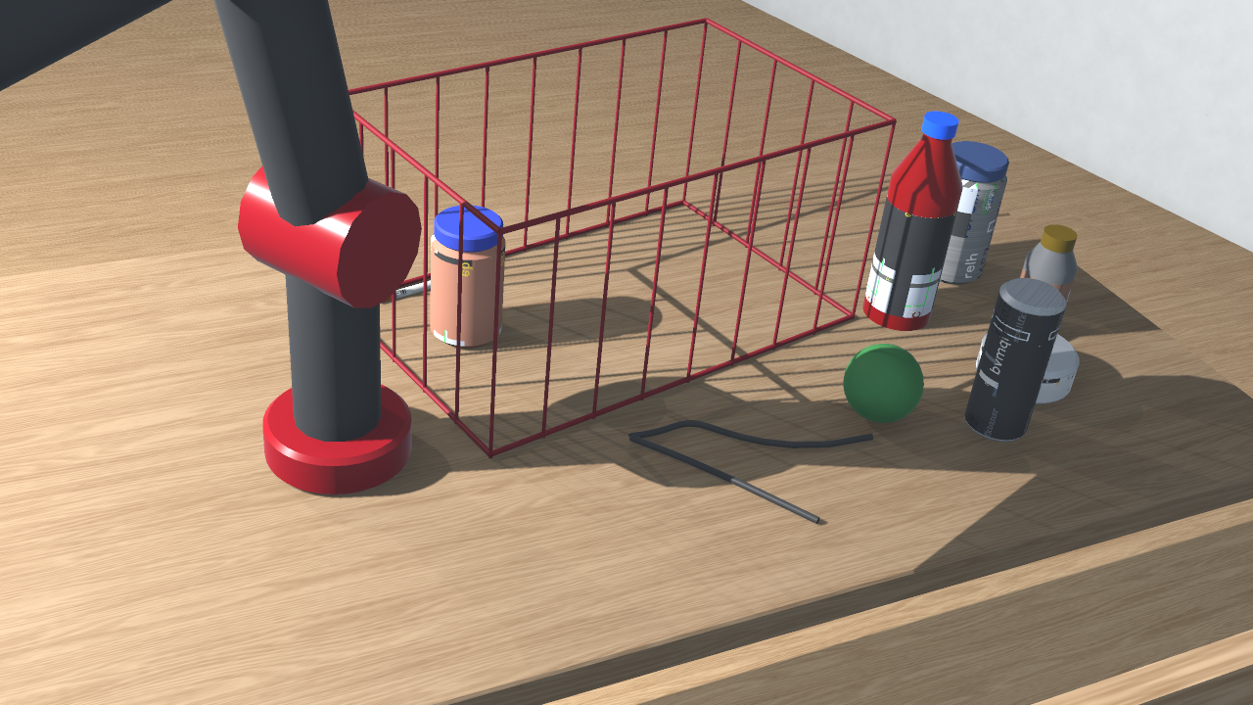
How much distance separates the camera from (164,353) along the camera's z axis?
116.7 centimetres

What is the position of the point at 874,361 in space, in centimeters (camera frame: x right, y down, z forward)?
(20.4, 0.8, 114.1)

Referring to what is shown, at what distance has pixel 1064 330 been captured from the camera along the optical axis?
4.350ft

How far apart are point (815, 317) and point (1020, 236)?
0.333 m

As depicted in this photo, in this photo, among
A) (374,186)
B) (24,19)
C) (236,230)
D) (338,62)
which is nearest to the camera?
(24,19)

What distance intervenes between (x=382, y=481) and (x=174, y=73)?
2972mm

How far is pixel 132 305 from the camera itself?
1.223 metres

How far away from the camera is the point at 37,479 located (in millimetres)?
1025

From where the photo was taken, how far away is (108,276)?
1.257m

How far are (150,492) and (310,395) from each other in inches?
5.53

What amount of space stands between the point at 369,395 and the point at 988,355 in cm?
49.9

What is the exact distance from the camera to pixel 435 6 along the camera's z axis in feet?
14.030

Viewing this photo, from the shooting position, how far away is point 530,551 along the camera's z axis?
100.7cm

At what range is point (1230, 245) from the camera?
3.427 m

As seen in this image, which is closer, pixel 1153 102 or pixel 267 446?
pixel 267 446

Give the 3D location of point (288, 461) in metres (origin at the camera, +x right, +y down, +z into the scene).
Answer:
(-0.250, 0.081, 1.026)

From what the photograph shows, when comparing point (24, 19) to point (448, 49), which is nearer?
point (24, 19)

